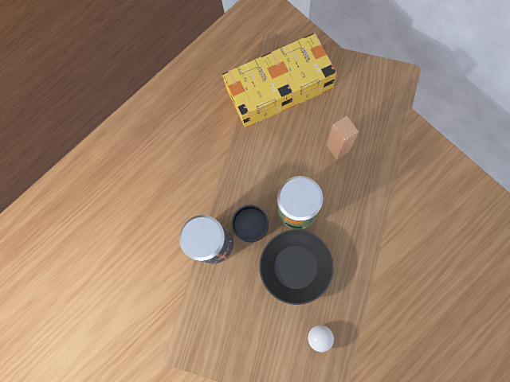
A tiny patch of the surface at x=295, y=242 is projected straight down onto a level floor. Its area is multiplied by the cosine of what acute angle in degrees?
44

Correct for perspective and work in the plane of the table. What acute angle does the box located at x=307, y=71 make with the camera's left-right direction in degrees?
24

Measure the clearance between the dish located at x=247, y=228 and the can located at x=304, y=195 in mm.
20

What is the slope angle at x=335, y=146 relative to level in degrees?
90

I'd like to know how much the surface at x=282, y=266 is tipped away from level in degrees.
0

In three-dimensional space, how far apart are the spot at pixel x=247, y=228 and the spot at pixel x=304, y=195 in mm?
154

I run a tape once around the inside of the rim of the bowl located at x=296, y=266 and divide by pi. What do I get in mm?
114

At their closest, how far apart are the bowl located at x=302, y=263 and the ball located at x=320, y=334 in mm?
39

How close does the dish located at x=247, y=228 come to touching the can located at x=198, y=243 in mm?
7

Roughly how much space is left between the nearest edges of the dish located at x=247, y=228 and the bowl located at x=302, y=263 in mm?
17

